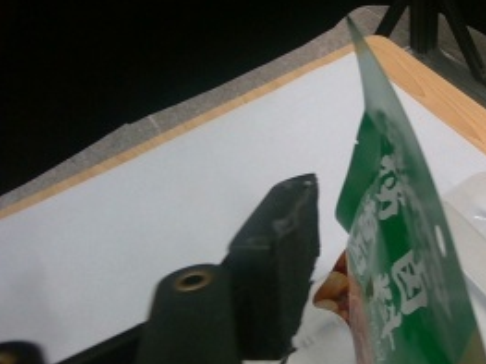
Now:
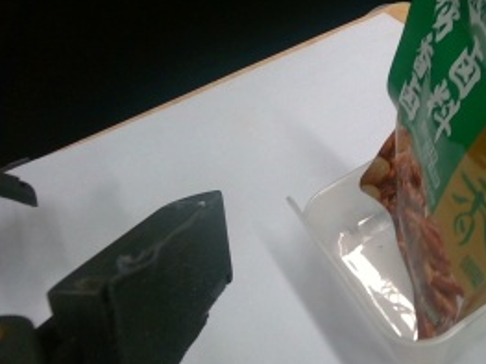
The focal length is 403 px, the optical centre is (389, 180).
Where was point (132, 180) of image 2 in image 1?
[60, 268]
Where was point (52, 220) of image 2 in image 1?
out of view
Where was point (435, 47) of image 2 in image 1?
[379, 222]
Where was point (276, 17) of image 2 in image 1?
[247, 23]
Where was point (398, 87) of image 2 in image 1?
[347, 228]
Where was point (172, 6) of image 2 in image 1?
[132, 15]
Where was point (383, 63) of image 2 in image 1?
[349, 119]
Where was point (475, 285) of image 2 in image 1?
out of view
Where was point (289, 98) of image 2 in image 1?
[244, 163]
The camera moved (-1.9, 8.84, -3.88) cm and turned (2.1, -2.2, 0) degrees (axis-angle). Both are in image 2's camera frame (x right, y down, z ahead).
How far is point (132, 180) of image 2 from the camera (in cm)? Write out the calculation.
In image 1: (60, 268)
Lens distortion: small
Corrected for the turn = (60, 268) rotated by (-2.1, 2.2, 0) degrees = (82, 281)
Disparity in y = 281 - 180 = 101 px
Pixels from centre = 281 - 180 = 101 px
Depth = (focal length * move down - pixels from centre * move ahead) / disparity = (403 * 8.84 - 101 * (-3.88)) / 101 = (3562.52 - (-391.88)) / 101 = 3954.4 / 101 = 39.2 cm
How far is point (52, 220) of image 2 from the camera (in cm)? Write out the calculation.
In image 1: out of view, so can't triangulate
Estimated depth: about 36.3 cm
